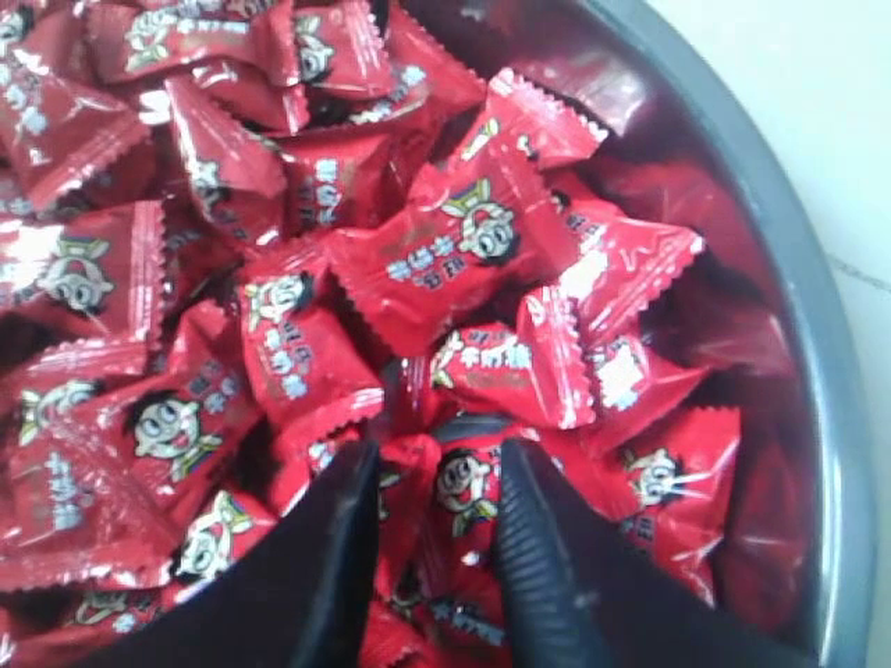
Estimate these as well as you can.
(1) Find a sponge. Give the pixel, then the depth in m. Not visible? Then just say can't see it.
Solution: can't see it
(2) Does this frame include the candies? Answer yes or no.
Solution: yes
